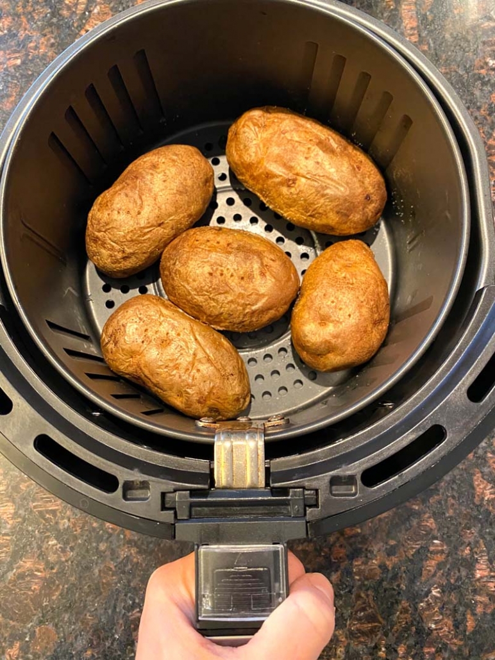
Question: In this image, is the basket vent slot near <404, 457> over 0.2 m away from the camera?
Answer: Yes

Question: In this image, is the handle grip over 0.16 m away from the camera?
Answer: Yes

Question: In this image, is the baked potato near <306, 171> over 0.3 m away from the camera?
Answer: Yes

